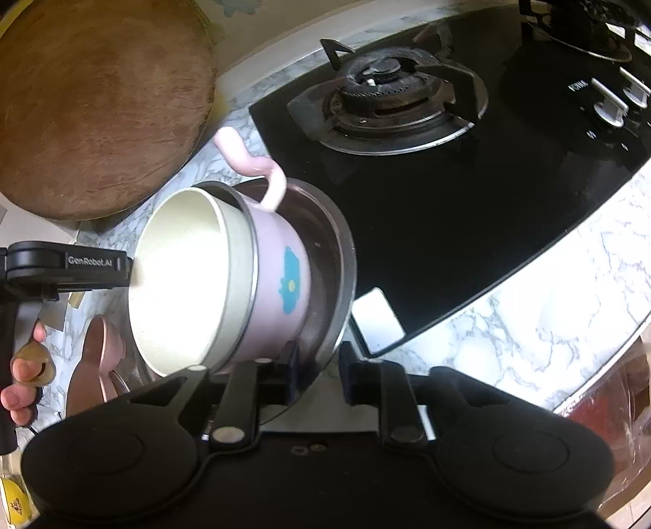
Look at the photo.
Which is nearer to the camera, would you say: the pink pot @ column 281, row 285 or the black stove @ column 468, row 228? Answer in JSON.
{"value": "pink pot"}
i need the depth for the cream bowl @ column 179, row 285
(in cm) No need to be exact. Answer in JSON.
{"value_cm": 18}
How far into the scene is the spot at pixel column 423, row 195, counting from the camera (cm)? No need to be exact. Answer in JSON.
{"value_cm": 22}
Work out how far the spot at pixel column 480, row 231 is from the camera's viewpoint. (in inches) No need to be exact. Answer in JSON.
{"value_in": 7}
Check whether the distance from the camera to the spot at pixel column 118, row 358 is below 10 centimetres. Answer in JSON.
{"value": false}
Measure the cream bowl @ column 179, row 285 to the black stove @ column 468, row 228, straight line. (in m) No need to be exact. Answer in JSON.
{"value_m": 0.20}
